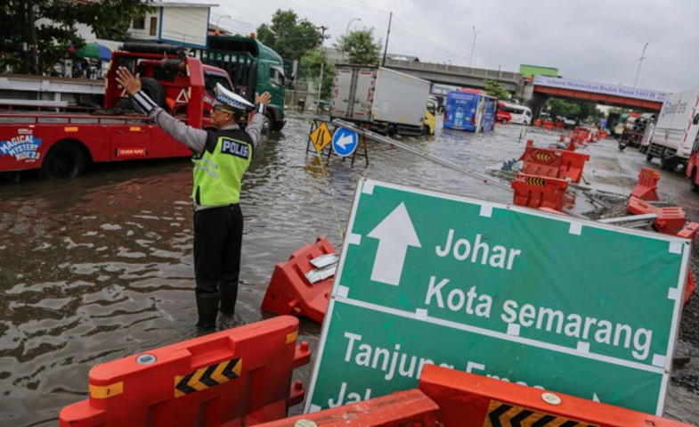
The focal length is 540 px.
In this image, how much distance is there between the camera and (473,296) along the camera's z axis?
3.00m

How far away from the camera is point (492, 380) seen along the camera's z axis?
108 inches

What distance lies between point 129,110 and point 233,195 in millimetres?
9076

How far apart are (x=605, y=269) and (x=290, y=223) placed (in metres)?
6.21

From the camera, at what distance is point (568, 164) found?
15406 millimetres

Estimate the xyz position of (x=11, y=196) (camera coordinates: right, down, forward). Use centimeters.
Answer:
(-525, -26, 840)

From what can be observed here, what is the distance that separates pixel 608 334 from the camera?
2865mm

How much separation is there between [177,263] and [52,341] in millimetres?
2114

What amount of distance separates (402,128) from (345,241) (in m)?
26.1

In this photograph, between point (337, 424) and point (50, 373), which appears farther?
point (50, 373)

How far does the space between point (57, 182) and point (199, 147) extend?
651cm

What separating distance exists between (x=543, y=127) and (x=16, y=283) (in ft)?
232

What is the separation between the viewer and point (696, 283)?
760 cm

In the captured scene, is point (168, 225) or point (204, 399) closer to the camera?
point (204, 399)

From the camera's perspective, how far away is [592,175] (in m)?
20.1

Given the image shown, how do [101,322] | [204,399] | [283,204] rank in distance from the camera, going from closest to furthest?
[204,399] → [101,322] → [283,204]

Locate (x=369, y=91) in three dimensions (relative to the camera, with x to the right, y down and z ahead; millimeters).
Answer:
(980, -5837, 25922)

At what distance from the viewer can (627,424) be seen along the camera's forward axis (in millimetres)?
2484

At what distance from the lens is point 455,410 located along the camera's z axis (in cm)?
265

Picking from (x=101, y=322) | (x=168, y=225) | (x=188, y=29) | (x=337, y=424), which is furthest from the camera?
(x=188, y=29)

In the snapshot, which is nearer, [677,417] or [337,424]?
[337,424]

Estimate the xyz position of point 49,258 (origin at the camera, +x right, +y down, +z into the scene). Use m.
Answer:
(-3.39, 0.50, 6.11)

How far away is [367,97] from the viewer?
26094 millimetres
